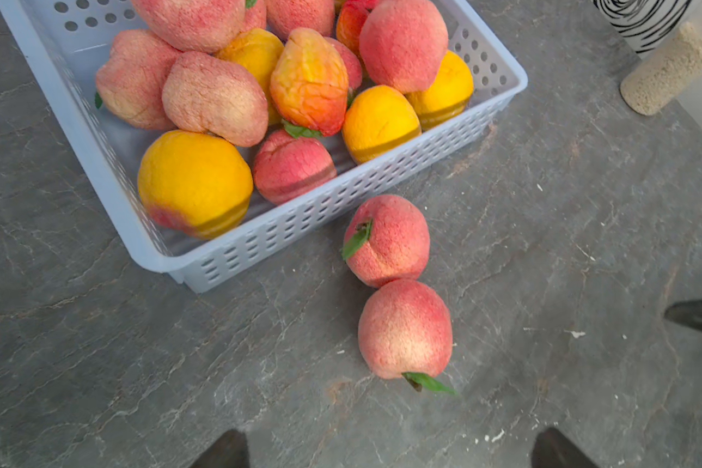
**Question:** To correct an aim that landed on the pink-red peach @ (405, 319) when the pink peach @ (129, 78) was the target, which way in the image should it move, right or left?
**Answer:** Left.

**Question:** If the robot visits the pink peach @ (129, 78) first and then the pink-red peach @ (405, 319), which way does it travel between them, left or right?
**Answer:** Right.

